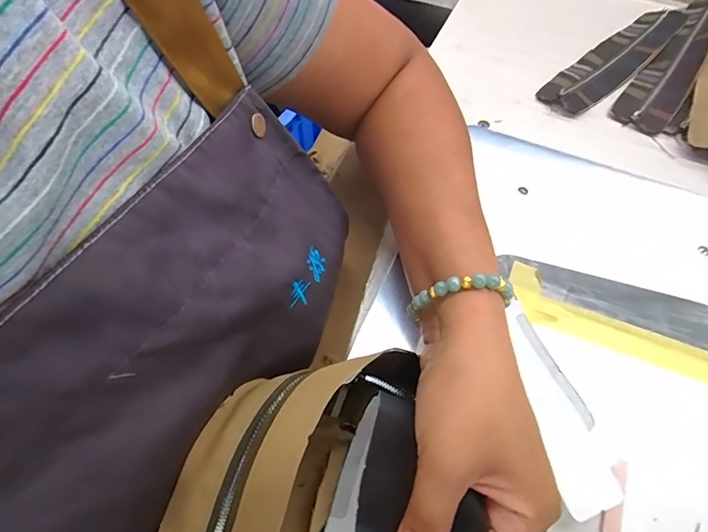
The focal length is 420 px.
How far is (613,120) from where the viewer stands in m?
0.420

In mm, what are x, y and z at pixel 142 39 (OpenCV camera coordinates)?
(-89, -95, 176)

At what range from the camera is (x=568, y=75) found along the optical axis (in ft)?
1.502

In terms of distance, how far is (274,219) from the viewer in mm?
218

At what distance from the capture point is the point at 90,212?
15.8cm

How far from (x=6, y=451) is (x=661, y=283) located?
1.452 feet

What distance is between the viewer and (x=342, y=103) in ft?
0.966

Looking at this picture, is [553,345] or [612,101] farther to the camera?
[612,101]

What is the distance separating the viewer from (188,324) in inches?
7.12

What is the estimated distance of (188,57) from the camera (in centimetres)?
18.9

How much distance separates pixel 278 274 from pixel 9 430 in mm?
115

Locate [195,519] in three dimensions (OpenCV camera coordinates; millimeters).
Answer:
(-78, 124, 207)

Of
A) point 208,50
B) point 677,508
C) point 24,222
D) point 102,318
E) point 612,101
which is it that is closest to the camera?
point 24,222

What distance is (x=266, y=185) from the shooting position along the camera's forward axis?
0.710 feet

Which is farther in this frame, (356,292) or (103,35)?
(356,292)

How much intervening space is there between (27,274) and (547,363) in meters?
0.277

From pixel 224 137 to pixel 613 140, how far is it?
39.1cm

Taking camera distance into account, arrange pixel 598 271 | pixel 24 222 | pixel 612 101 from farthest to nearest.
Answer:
pixel 612 101 > pixel 598 271 > pixel 24 222

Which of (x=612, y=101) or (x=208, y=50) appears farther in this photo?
(x=612, y=101)

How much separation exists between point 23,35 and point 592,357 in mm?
330

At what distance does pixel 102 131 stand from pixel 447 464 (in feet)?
0.611

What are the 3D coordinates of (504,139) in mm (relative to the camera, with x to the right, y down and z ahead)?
(146, -123, 402)

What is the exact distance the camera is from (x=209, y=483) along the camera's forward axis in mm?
209
